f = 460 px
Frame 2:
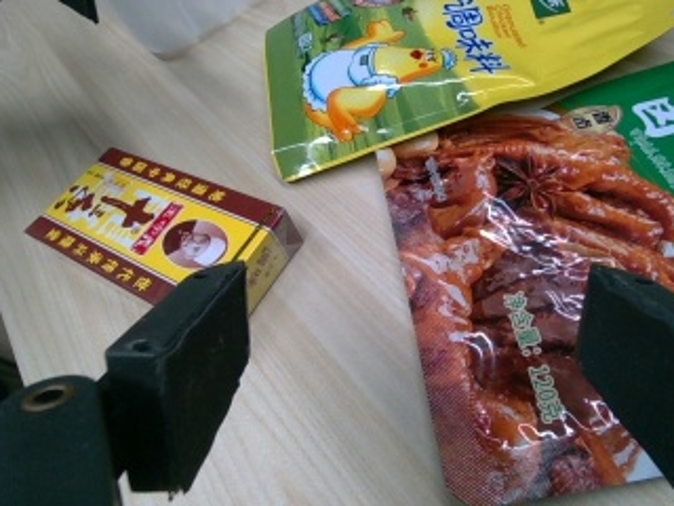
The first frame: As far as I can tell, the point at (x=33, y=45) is 40.4 cm from the camera.
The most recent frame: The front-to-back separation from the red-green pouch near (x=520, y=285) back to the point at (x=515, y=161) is 2.9 cm.
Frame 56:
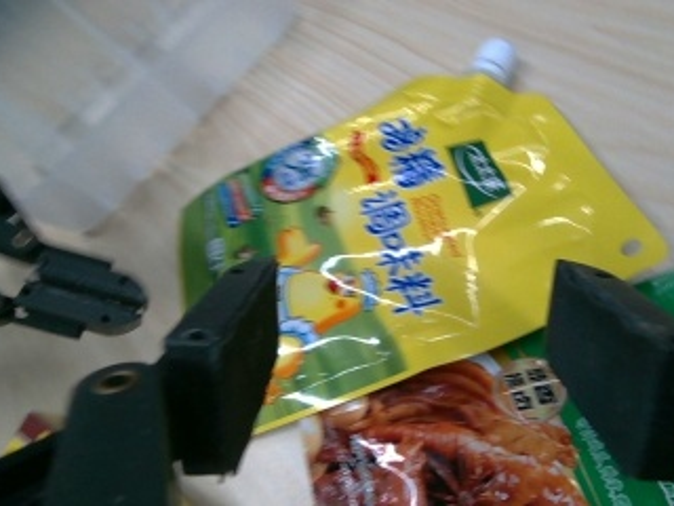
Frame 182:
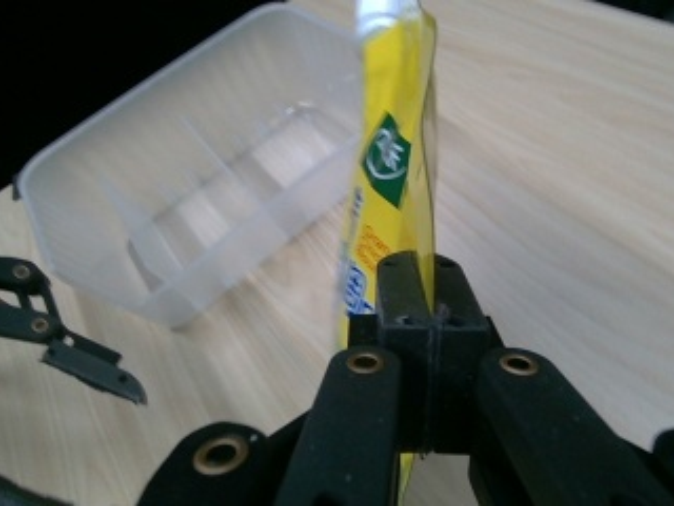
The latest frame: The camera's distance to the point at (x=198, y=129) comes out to 39.2 cm.
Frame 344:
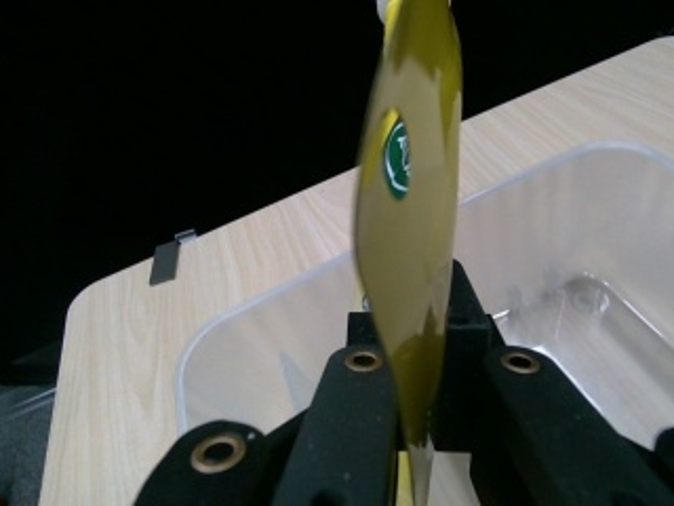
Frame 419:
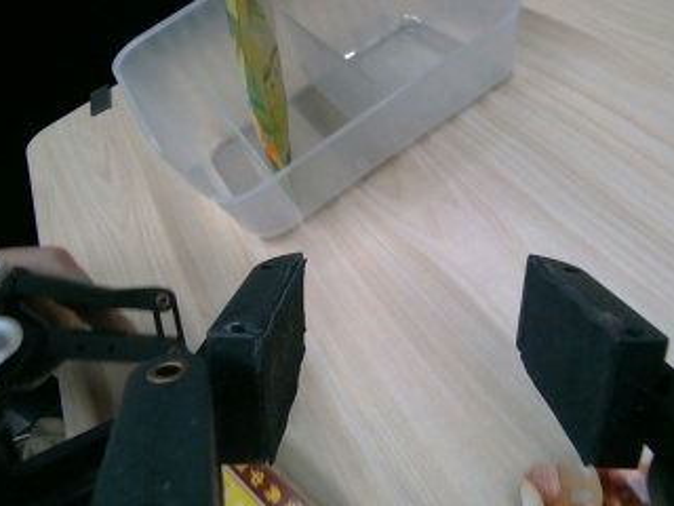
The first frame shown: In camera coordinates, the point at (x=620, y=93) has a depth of 19.3 cm.
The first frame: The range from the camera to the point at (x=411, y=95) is 21.5 cm.
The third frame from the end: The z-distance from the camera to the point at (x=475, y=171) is 32.8 cm.
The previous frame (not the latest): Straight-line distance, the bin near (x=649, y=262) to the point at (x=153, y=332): 32.6 cm.
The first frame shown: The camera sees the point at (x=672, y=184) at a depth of 15.9 cm.
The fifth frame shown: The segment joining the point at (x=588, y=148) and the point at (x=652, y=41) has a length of 10.3 cm.
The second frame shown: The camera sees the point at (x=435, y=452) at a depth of 16.5 cm.
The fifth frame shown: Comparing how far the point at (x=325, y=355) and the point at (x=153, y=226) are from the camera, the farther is the point at (x=153, y=226).
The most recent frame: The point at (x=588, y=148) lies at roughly 25.5 cm from the camera.
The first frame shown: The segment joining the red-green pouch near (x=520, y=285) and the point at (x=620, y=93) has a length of 10.9 cm.
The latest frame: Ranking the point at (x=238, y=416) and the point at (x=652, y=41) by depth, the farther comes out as the point at (x=652, y=41).
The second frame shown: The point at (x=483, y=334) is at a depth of 17.3 cm.
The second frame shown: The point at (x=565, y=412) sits 15.3 cm from the camera.
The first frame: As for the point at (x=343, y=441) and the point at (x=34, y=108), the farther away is the point at (x=34, y=108).
